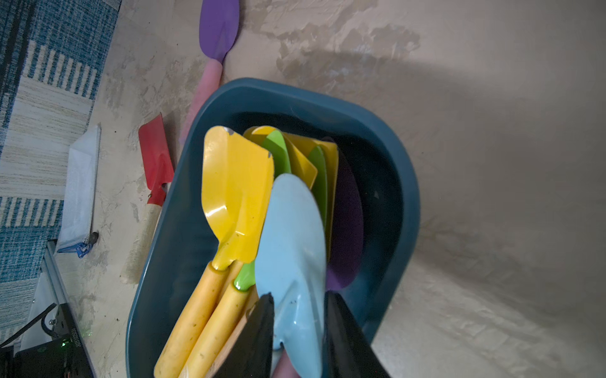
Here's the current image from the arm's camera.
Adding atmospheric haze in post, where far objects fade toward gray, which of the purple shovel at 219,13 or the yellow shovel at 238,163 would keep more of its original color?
the yellow shovel

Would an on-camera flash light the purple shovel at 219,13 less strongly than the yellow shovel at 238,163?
yes

